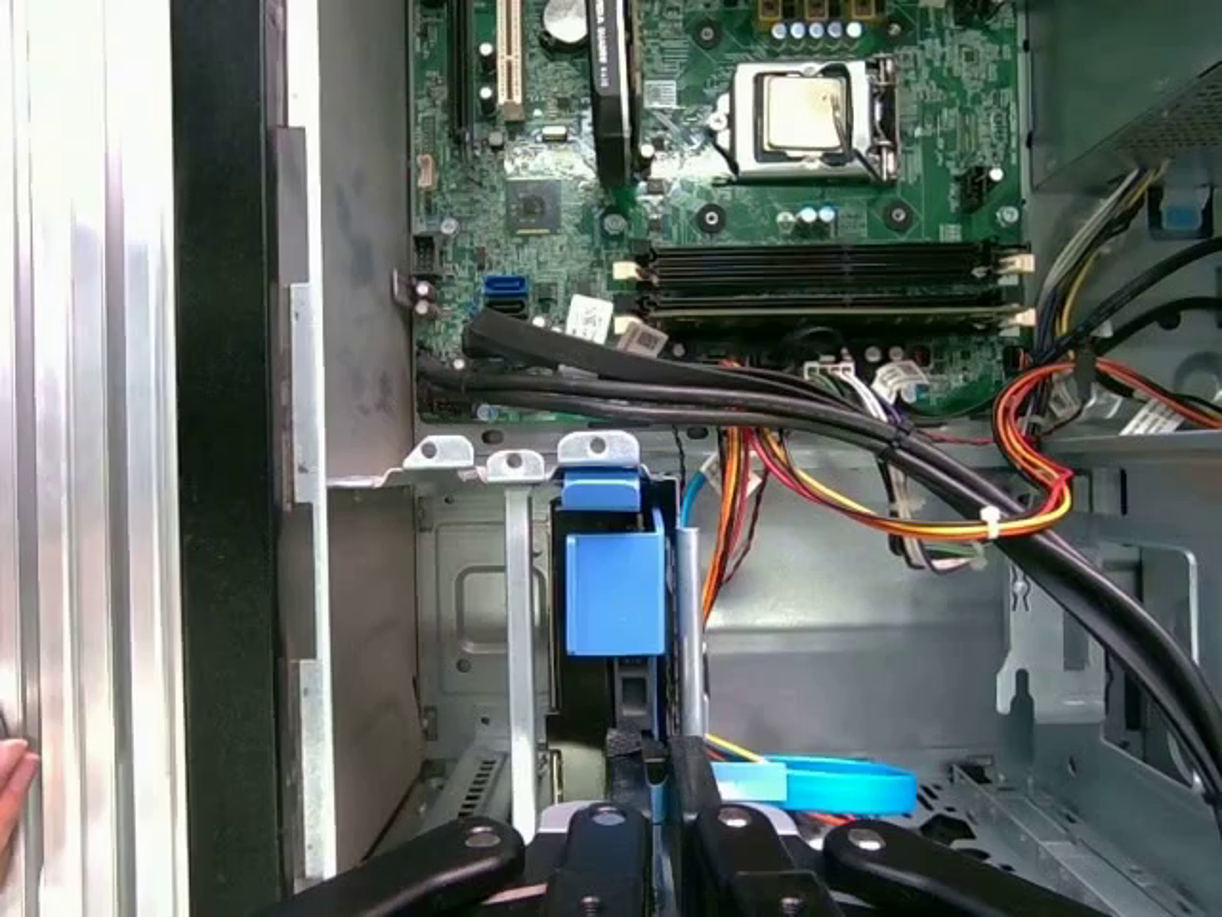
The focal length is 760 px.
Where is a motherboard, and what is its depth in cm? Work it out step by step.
Position in the image: (770, 182)
Edge pixels: (413, 205), (1020, 205)
Size in the image = 1020 - 413 = 607 px
True size ~ 24.3 cm
Depth = focal length * true size / size in the image = 760 * 24.3 / 607 = 30.4 cm
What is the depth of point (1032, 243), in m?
0.308
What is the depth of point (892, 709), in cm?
31.6
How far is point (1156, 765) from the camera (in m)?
0.291
